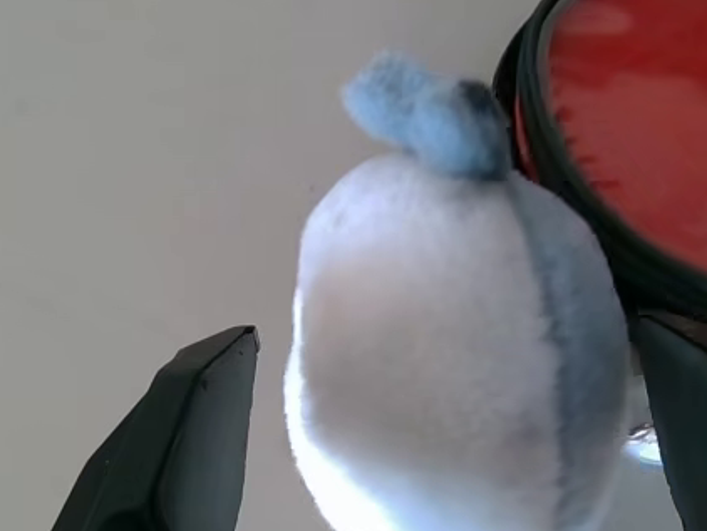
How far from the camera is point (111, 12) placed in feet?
1.12

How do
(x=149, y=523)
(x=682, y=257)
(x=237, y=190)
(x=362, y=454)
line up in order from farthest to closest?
(x=237, y=190), (x=682, y=257), (x=362, y=454), (x=149, y=523)

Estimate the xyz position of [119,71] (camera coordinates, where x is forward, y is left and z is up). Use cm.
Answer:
(31.3, 10.4, 8.7)

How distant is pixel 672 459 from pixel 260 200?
0.19 m

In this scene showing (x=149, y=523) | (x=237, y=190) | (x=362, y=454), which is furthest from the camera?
(x=237, y=190)

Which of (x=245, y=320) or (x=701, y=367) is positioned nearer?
(x=701, y=367)

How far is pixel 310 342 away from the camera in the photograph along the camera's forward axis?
140 mm

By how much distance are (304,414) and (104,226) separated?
6.11 inches

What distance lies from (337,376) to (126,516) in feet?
0.20

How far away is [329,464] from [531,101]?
0.15 m

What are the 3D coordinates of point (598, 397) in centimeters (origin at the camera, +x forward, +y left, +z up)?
(12.1, -4.6, -2.5)

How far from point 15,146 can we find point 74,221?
5.6 centimetres

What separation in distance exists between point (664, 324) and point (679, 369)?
0.01 m

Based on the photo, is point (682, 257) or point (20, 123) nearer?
point (682, 257)

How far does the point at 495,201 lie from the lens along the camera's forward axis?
13.7 centimetres

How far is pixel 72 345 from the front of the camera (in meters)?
0.23

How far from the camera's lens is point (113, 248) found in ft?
0.83

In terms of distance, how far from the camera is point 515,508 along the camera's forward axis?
0.12 metres

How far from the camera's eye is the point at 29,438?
0.21 meters

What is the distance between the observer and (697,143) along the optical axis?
208 mm

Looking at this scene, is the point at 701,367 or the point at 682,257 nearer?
the point at 701,367

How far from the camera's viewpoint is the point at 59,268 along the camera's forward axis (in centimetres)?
25.0

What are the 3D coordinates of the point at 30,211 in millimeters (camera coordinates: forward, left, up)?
(268, 125, 20)
